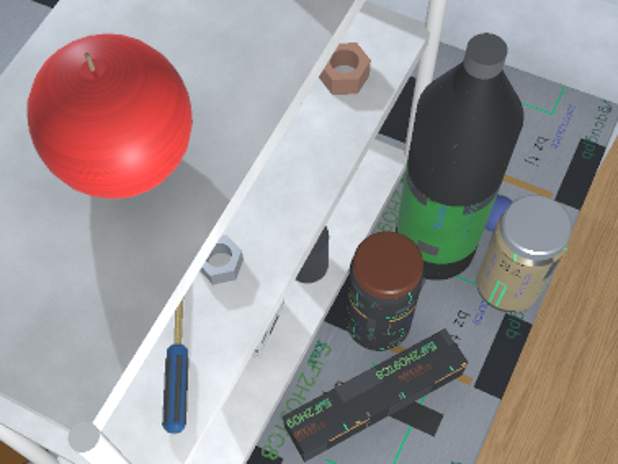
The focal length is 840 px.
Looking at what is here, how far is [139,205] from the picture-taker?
1.491 feet

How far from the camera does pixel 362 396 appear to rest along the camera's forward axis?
79.2cm

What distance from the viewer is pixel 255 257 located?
2.181 ft

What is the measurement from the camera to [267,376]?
828 millimetres

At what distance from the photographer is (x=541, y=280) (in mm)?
807

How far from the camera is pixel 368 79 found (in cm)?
74.5

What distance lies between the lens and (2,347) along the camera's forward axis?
1.365 ft

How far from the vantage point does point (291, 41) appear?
0.505 meters

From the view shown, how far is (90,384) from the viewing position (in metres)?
0.406
